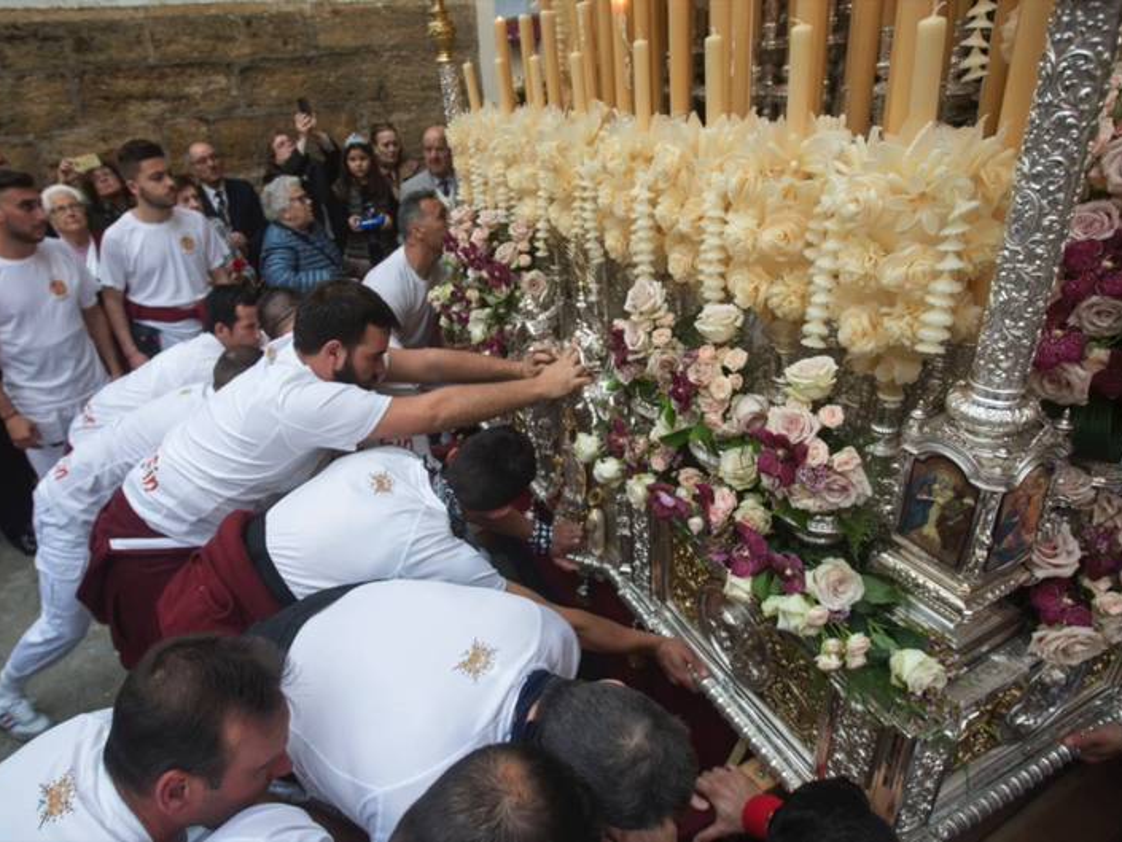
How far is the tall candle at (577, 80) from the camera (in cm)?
238.7
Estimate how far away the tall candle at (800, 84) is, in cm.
141.2
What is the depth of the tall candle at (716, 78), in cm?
164.1
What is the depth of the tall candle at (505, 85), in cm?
299.0
